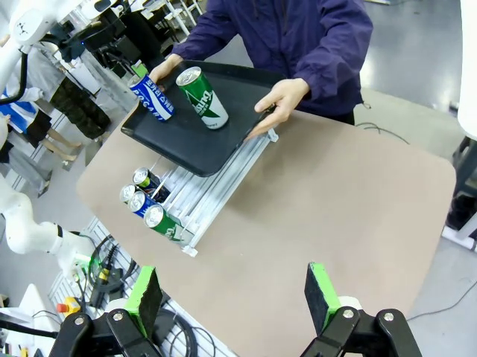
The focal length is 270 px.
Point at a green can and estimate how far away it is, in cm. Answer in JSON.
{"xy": [158, 219], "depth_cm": 54.4}
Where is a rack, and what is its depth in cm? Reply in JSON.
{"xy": [196, 200], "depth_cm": 70.6}
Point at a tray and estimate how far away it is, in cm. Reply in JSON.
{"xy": [182, 139], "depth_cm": 59.9}
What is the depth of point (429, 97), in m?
1.562
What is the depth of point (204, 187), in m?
0.717
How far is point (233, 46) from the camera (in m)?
2.761
